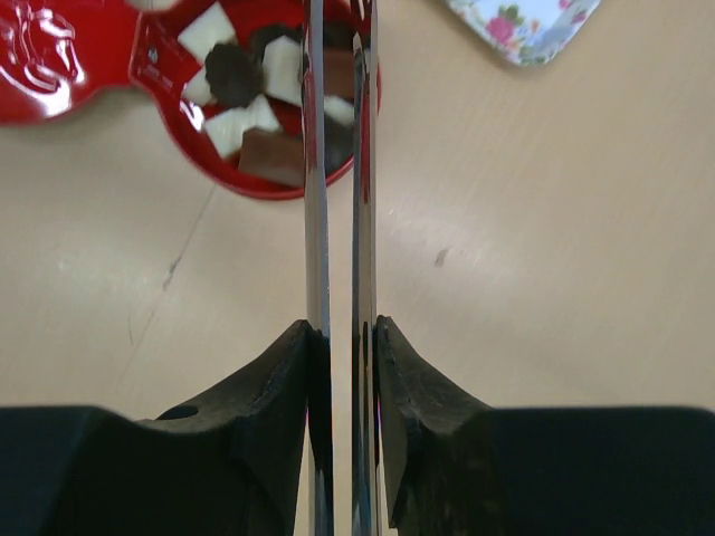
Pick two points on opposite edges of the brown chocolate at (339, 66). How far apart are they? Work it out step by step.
Actual size ≈ 2.2 cm
Edges: (339, 49), (339, 96)
Size in the image = 96 - 49 = 47 px
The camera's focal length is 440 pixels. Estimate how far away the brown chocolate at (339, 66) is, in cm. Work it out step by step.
Distance from the camera = focal length · actual size / size in the image = 440 · 2.2 / 47 = 20.6 cm
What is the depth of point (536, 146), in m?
0.27
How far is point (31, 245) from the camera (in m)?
0.24
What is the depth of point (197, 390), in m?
0.26
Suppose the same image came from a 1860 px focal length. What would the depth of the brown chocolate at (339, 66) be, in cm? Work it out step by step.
Distance from the camera = focal length · actual size / size in the image = 1860 · 2.2 / 47 = 87.1 cm
